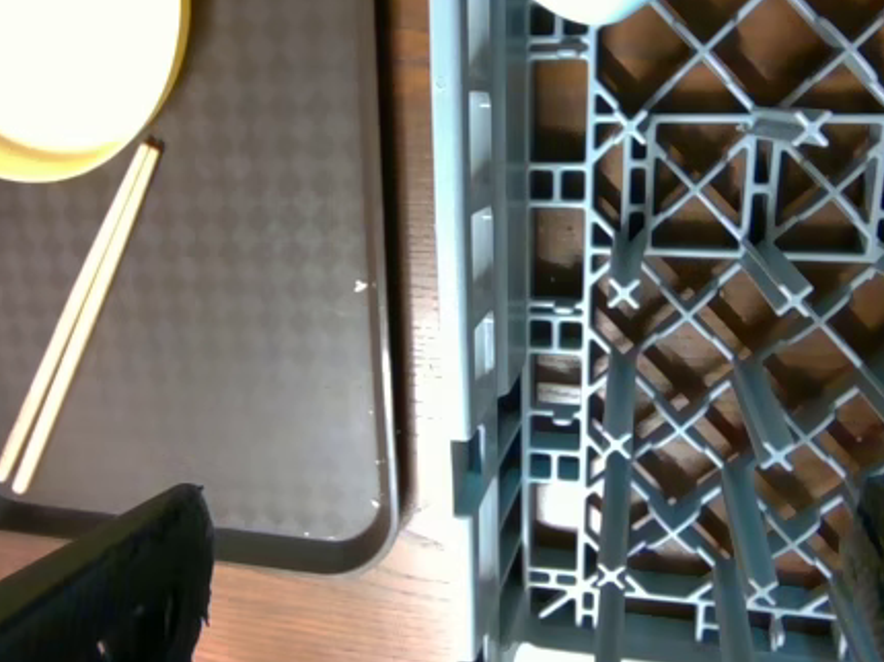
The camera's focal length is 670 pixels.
Turning the photo upside down by flipping it top to bottom, on which side would the yellow plate at x=27, y=19 appear, left or right?
left

If x were measured leftward from the right edge, which of the yellow plate at x=27, y=19 and the image centre would have the higher x, the centre or the object?
the object

